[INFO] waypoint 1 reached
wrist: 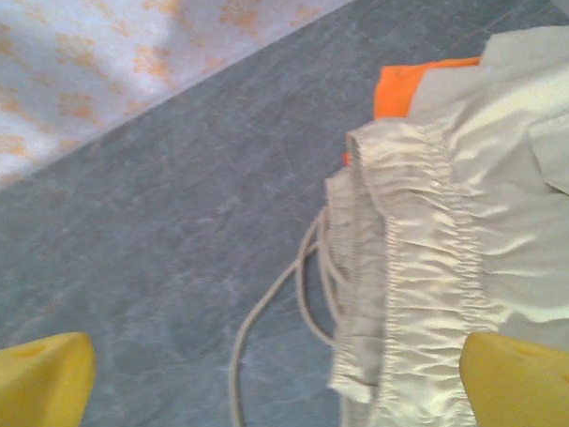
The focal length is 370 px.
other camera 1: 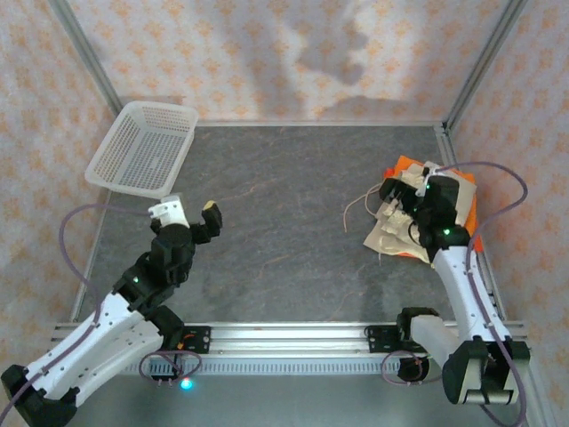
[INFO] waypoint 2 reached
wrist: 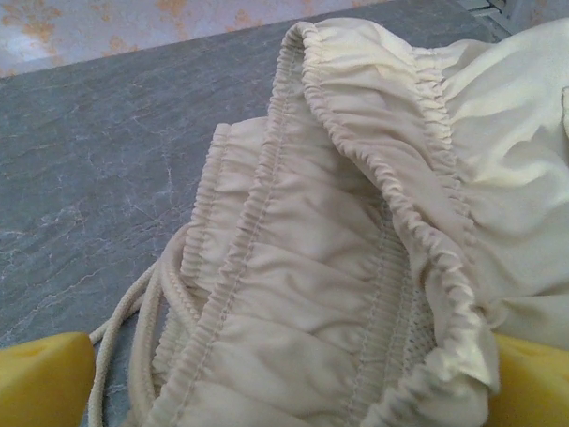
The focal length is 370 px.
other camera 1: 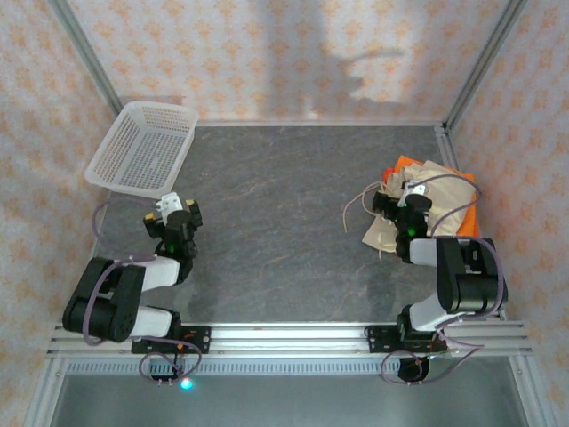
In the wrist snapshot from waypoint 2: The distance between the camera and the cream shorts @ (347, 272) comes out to 100 mm.
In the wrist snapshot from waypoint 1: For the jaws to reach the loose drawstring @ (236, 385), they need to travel 33 mm to the left, 181 mm down and 135 mm forward.
